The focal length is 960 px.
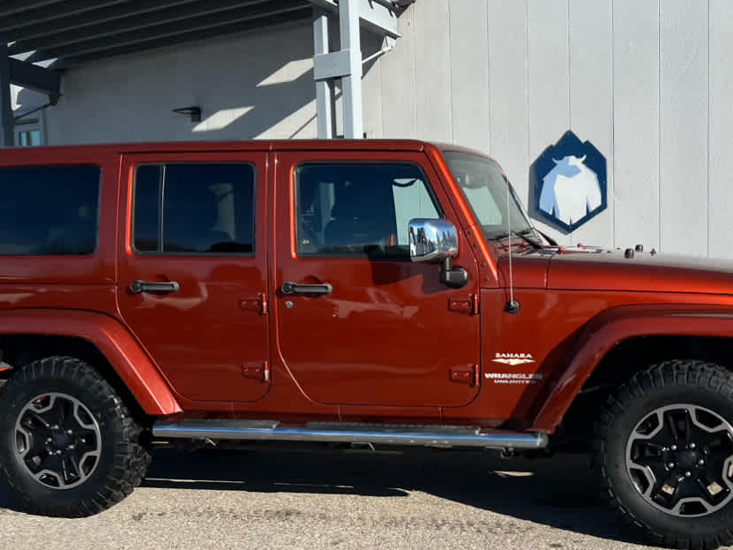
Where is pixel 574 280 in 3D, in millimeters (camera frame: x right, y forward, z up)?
(994, 4551, -27)

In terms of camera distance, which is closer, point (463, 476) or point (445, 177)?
point (445, 177)

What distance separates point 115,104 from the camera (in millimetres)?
12464

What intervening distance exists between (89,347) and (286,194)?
1.37 metres

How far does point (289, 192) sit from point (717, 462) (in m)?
2.47

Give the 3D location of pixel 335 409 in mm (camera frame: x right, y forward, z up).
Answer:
(-155, 4891, -686)

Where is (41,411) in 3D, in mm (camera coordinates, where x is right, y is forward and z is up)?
(-1719, 5176, -731)

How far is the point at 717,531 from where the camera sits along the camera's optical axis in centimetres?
423

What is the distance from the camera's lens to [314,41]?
9.76 meters

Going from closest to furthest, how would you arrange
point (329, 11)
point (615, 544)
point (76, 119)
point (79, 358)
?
point (615, 544), point (79, 358), point (329, 11), point (76, 119)

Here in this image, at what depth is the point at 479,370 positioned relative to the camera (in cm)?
465

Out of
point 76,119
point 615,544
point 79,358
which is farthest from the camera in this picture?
point 76,119

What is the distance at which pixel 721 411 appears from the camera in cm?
423

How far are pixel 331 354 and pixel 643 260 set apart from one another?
1.62 metres

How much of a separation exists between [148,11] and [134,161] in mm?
5714

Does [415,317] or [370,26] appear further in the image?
[370,26]

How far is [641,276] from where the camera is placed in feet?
14.7

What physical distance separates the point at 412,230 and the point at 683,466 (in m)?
1.65

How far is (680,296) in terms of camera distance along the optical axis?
14.5 ft

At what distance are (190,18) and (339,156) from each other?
6.40m

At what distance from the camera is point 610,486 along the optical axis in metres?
4.36

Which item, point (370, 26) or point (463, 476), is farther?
point (370, 26)

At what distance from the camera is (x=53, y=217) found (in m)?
5.33
